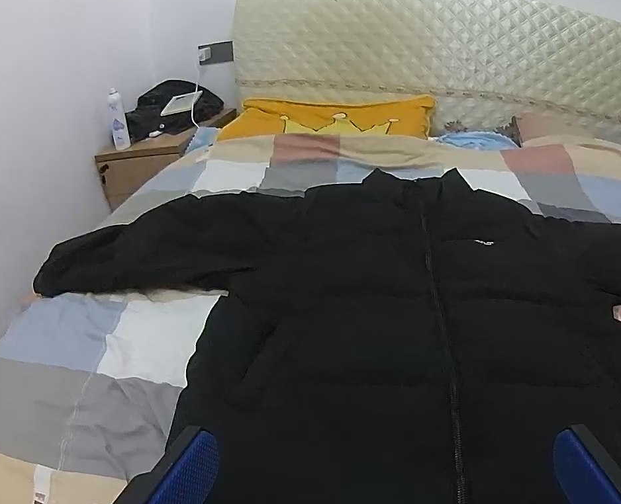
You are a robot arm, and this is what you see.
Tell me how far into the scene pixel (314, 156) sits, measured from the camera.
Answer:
1054 millimeters
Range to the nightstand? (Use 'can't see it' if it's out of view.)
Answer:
1330 millimeters
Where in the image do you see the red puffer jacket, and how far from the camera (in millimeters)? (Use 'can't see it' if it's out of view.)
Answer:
can't see it
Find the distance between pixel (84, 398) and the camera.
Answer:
470 millimeters
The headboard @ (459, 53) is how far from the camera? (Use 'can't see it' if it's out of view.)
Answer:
1161 millimeters
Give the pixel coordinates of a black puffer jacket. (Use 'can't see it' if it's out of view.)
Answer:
(393, 350)
